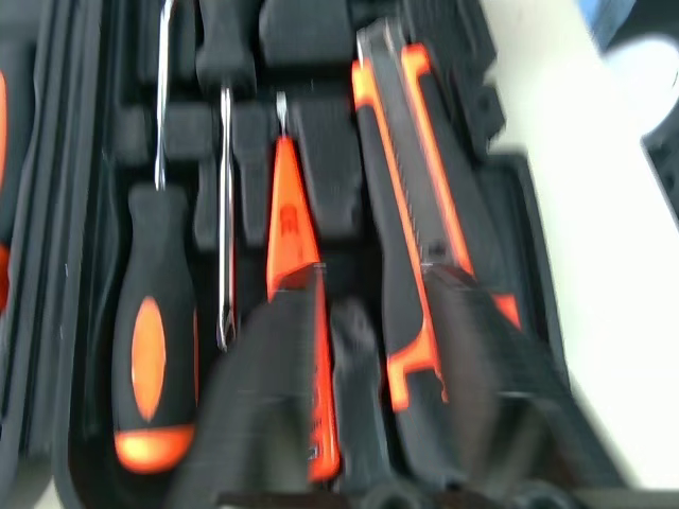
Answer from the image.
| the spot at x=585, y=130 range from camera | 6.9 in |
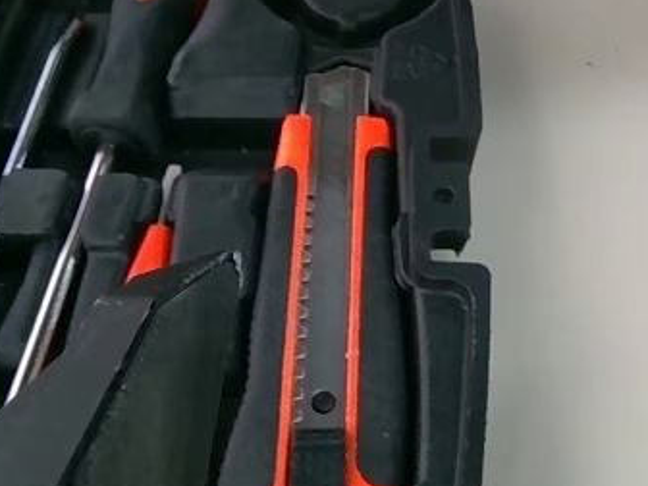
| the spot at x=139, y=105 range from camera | 8.2 in |
